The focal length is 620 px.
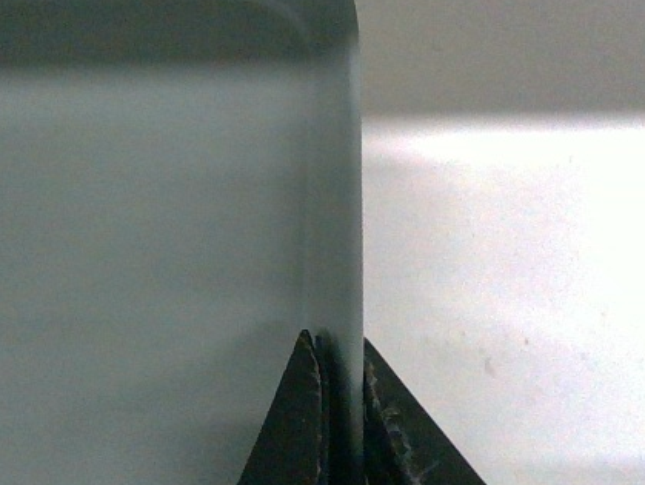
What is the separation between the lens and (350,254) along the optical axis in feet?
0.35

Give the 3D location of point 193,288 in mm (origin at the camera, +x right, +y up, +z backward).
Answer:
(-24, -8, -112)

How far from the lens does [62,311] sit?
0.358 ft

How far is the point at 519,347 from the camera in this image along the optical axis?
0.17m

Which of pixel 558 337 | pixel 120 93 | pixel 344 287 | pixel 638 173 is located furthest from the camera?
pixel 638 173

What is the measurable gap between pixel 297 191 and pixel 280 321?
0.080ft

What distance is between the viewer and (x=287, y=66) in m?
0.13

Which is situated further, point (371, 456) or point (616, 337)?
point (616, 337)

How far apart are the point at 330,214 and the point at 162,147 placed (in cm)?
3.9

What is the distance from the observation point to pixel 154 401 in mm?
103

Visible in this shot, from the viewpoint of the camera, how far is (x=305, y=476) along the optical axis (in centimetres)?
7.0

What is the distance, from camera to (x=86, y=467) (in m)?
0.10

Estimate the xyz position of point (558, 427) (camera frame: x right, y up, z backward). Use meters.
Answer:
(0.061, -0.048, -0.169)

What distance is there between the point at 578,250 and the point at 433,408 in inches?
2.49

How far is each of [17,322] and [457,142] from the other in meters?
0.14

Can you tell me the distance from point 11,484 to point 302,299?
0.182ft

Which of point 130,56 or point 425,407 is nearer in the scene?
point 130,56

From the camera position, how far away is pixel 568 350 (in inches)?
6.66

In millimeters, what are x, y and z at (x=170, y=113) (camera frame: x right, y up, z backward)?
(-32, 27, -126)

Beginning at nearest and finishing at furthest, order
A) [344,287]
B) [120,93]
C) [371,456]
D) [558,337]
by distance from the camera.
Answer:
[371,456]
[344,287]
[120,93]
[558,337]

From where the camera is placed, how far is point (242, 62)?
128 mm

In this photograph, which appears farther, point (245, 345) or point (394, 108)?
point (394, 108)

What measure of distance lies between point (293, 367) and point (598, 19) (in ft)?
0.65
